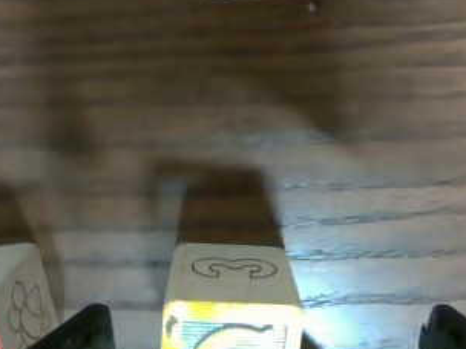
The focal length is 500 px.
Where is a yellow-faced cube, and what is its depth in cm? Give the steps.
Position in the image: (232, 317)
Endpoints: (163, 331), (301, 337)
Size in pixels = sqrt((301 - 163)^2 + (337 - 331)^2) = 138 px
Physical size ≈ 2.9 cm
Depth = focal length * physical size / size in pixels = 500 * 2.9 / 138 = 10.5 cm
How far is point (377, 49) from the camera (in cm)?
12.4
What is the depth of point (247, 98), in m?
0.125
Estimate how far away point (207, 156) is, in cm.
12.7
